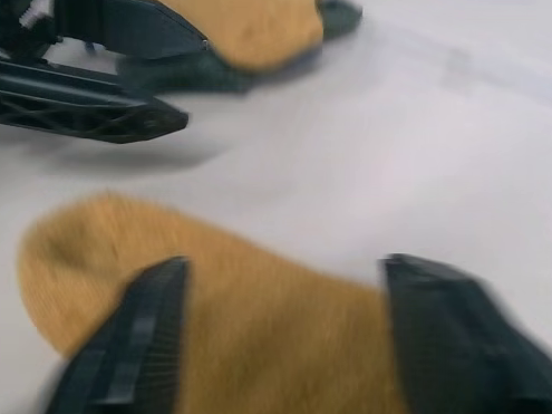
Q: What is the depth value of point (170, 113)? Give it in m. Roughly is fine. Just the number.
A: 0.17
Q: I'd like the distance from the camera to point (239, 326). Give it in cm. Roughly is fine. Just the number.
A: 11
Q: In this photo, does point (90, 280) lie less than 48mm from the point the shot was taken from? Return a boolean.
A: False
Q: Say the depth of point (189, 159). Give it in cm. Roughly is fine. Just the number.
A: 21
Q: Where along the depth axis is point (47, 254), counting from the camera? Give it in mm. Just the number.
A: 119
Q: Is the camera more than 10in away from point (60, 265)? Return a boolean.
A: False
